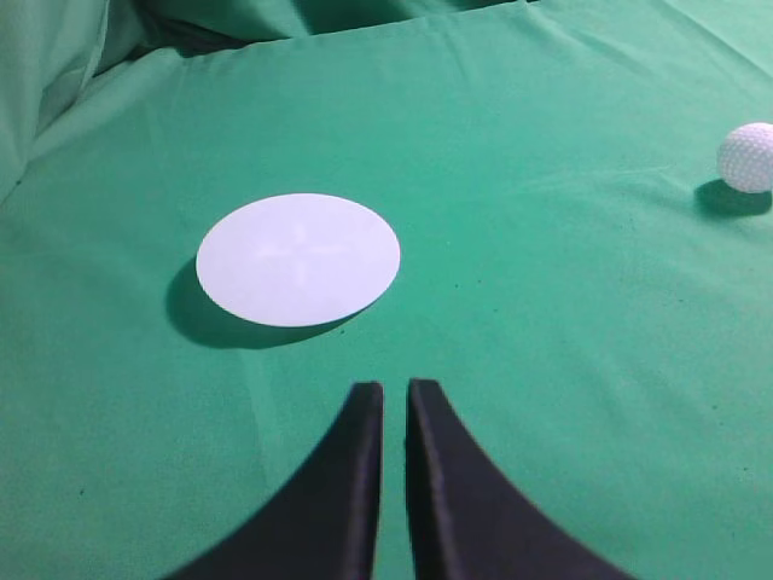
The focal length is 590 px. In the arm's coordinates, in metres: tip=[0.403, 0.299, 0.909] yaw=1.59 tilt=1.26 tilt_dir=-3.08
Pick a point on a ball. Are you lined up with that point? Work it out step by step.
Ball: at (747, 156)
Going straight down, the gripper lands: below the picture
Offset right in the picture ≈ 0.185 m
Offset up in the picture ≈ 0.225 m
Picture right, in the arm's axes = (cos(yaw), sin(yaw)) = (cos(1.59), sin(1.59)) = (-0.019, 1.000)
Picture up, in the arm's axes = (-sin(yaw), cos(yaw)) = (-1.000, -0.019)
Move = offset right * picture right + offset up * picture up = 0.185 * (-0.019, 1.000) + 0.225 * (-1.000, -0.019) = (-0.229, 0.181) m
New position = tip + move = (0.403, 0.299) + (-0.229, 0.181) = (0.174, 0.480) m
Distance to move = sqrt((-0.229)^2 + 0.181^2) = 0.292 m
Lined up (within 0.02 m)? 0.292 >= 0.02, so no
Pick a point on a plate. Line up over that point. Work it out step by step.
Plate: at (297, 259)
Going straight down, the gripper lands: below the picture
Offset right in the picture ≈ -0.069 m
Offset up in the picture ≈ 0.199 m
Picture right, in the arm's axes = (cos(yaw), sin(yaw)) = (cos(1.59), sin(1.59)) = (-0.019, 1.000)
Picture up, in the arm's axes = (-sin(yaw), cos(yaw)) = (-1.000, -0.019)
Move = offset right * picture right + offset up * picture up = -0.069 * (-0.019, 1.000) + 0.199 * (-1.000, -0.019) = (-0.198, -0.073) m
New position = tip + move = (0.403, 0.299) + (-0.198, -0.073) = (0.205, 0.226) m
Distance to move = sqrt((-0.198)^2 + (-0.073)^2) = 0.211 m
Lined up to begin with (within 0.02 m)? 0.211 >= 0.02, so no
